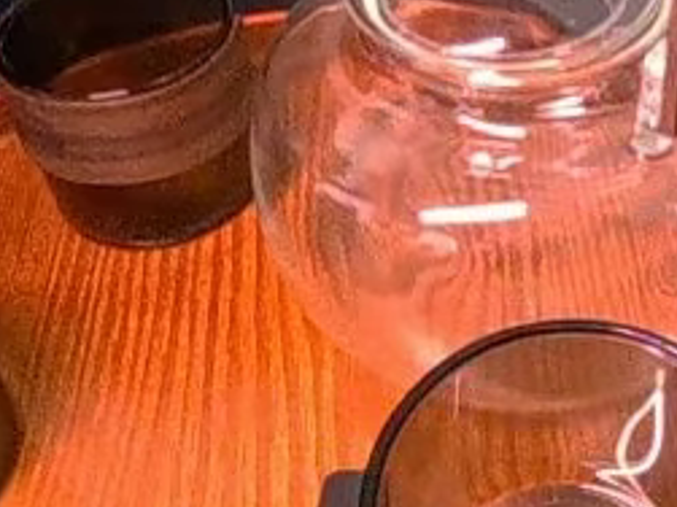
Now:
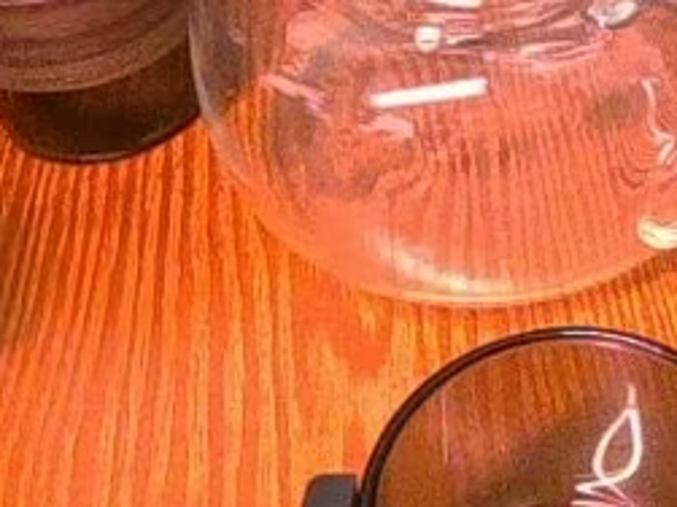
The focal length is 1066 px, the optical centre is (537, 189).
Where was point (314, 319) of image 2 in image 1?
[354, 411]
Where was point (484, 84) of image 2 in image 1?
[525, 207]
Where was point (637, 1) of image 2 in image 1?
[675, 137]
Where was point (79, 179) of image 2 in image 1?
[133, 264]
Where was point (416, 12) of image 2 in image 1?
[464, 137]
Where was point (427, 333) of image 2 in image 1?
hidden
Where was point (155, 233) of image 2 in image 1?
[205, 320]
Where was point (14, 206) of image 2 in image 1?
[72, 289]
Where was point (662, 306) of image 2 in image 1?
out of view
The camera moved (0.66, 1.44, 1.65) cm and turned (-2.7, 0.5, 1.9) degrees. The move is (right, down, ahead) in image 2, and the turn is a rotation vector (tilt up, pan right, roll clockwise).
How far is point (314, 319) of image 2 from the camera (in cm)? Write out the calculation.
Same point in image 1: (354, 411)
Lens distortion: small
Without the rotation = (354, 411) rotated by (2.7, -0.5, -1.9) degrees = (353, 365)
Parallax in y = 365 − 319 = 46 px
Pixels from centre = 365 − 189 = 176 px
Depth = (focal length × move down − pixels from centre × move ahead) / parallax = (1066 × 1.44 − 176 × 1.65) / 46 = (1535.04 − 290.4) / 46 = 1244.64 / 46 = 27.1 cm
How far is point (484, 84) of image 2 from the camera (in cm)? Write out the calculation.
Same point in image 1: (525, 207)
Lens distortion: small
Without the rotation = (525, 207) rotated by (2.7, -0.5, -1.9) degrees = (515, 157)
Parallax in y = 157 − 84 = 73 px
Pixels from centre = 157 − 189 = -32 px
Depth = (focal length × move down − pixels from centre × move ahead) / parallax = (1066 × 1.44 − (-32) × 1.65) / 73 = (1535.04 − (-52.8)) / 73 = 1587.84 / 73 = 21.8 cm
